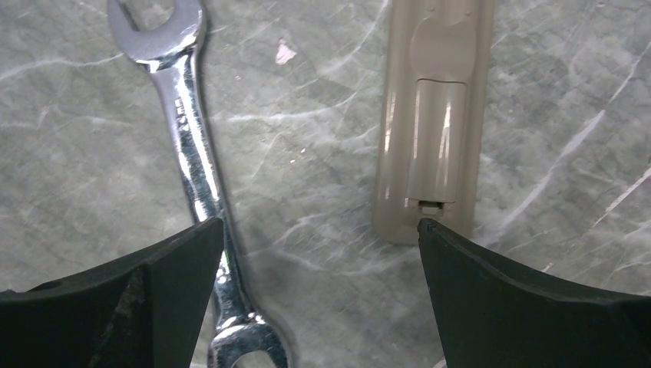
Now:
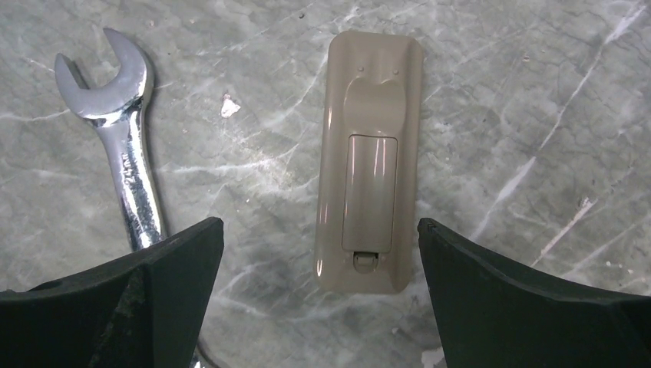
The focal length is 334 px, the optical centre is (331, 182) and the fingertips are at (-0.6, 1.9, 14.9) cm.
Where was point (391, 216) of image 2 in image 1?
[457, 166]
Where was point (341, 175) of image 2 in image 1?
[405, 124]
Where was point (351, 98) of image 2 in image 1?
[418, 42]
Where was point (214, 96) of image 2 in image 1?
[269, 42]
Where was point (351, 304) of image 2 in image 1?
[407, 258]
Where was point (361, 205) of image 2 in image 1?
[426, 154]
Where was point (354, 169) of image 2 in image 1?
[419, 117]
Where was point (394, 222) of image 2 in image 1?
[460, 173]
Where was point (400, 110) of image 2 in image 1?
[470, 56]
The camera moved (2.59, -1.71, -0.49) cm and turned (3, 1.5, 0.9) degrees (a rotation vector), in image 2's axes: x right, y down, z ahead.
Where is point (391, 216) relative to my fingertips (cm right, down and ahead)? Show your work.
In image 1: (457, 166)
Lens distortion: small
Corrected for the turn = (457, 166) rotated by (-3, -1.5, -0.9) degrees = (447, 182)
Parallax in x = 447 - 391 = 56 px
Pixels from centre = 447 - 331 = 116 px
Depth = (focal length * move right - pixels from centre * move ahead) / parallax = (334 * 2.59 - 116 * (-0.49)) / 56 = (865.06 - (-56.84)) / 56 = 921.9 / 56 = 16.5 cm
Right of the camera = (x - centre x) * depth / focal length = (391 - 331) * 16.5 / 334 = 3.0 cm
Down from the camera = (y - centre y) * depth / focal length = (216 - 182) * 16.5 / 334 = 1.7 cm
Offset = (right, down, depth) - fingertips = (3.0, 1.7, 16.5) - (-0.6, 1.9, 14.9) = (3.6, -0.2, 1.6) cm
Between the fingers? maybe
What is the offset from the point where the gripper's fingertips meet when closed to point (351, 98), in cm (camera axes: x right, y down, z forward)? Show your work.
In image 1: (418, 42)
Lens distortion: small
Corrected for the turn = (418, 42) rotated by (-3, -1.5, -0.9) degrees = (405, 62)
Parallax in x = 405 - 351 = 54 px
Pixels from centre = 405 - 331 = 74 px
Depth = (focal length * move right - pixels from centre * move ahead) / parallax = (334 * 2.59 - 74 * (-0.49)) / 54 = (865.06 - (-36.26)) / 54 = 901.32 / 54 = 16.7 cm
Right of the camera = (x - centre x) * depth / focal length = (351 - 331) * 16.7 / 334 = 1.0 cm
Down from the camera = (y - centre y) * depth / focal length = (98 - 182) * 16.7 / 334 = -4.2 cm
Offset = (right, down, depth) - fingertips = (1.0, -4.2, 16.7) - (-0.6, 1.9, 14.9) = (1.6, -6.1, 1.8) cm
Between the fingers? no
